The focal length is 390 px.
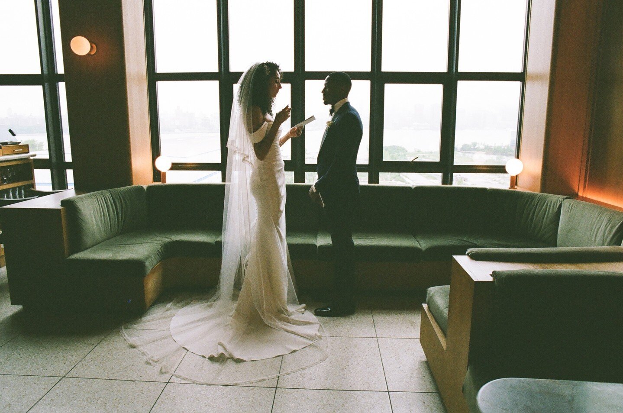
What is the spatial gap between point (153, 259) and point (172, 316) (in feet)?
1.69

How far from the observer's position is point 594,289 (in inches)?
59.2

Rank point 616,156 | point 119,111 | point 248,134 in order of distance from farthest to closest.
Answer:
1. point 119,111
2. point 616,156
3. point 248,134

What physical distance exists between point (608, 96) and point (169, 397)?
14.1ft

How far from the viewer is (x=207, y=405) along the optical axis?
2115mm

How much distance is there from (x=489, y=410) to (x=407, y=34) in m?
4.26

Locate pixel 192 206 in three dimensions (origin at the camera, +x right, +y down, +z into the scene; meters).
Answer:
(-1.28, 0.00, 4.21)

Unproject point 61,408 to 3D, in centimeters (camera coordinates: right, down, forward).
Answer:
(-132, 107, 208)

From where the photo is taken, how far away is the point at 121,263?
3.12 metres

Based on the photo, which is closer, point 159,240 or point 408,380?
point 408,380

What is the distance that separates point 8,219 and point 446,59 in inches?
178

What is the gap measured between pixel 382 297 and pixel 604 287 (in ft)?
7.39

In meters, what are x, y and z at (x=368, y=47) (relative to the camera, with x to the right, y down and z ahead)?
(0.64, -1.78, 4.42)

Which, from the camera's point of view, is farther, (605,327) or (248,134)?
(248,134)

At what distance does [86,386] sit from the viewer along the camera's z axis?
228 centimetres

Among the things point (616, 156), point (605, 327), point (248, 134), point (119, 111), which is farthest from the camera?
point (119, 111)

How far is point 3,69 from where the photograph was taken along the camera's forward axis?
480cm

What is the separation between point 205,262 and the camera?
3750mm

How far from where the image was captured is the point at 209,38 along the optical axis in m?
4.49

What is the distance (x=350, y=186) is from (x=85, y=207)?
2228 millimetres

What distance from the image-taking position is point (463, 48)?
4.41 metres

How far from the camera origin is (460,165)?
4.59 m
